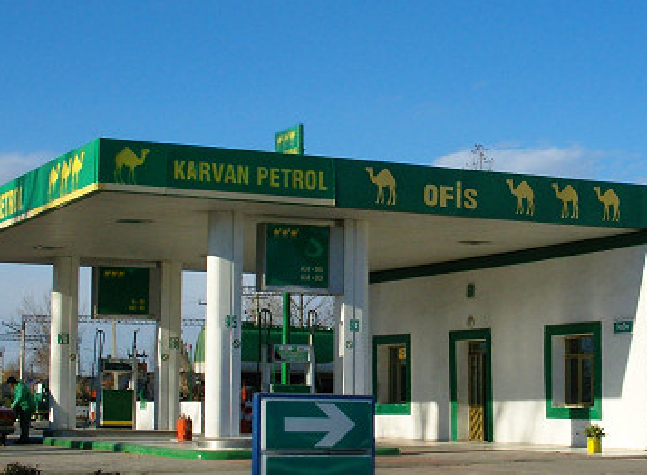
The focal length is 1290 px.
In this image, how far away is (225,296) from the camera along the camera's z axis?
24032 mm

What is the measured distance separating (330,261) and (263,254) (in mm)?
1502

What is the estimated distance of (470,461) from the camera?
918 inches

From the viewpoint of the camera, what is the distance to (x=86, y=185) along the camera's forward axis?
2162 cm

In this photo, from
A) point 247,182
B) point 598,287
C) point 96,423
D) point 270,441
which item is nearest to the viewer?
point 270,441

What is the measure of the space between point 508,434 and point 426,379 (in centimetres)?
357

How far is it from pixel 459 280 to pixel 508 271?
2.03 meters

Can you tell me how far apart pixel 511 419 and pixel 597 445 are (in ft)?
14.2

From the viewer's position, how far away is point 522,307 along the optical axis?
29921 mm

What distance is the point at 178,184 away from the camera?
72.6 feet

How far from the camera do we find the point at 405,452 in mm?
26843

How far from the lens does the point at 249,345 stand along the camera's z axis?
39674 mm

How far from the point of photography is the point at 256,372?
137ft

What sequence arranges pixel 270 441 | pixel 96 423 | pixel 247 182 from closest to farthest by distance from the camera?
pixel 270 441 < pixel 247 182 < pixel 96 423

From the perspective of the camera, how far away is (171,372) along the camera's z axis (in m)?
33.2

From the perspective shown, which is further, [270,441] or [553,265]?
[553,265]

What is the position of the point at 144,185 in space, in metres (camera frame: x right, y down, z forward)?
(-3.02, -0.87, 21.71)

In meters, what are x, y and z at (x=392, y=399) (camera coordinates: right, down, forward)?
(1.85, 4.37, 35.27)

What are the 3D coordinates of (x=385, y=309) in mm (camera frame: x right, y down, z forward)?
(1666, 1934, 35294)

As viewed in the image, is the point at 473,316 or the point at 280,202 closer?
the point at 280,202

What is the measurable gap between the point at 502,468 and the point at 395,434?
1326cm

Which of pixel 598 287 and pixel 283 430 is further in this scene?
pixel 598 287

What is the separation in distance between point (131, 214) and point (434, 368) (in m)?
11.1
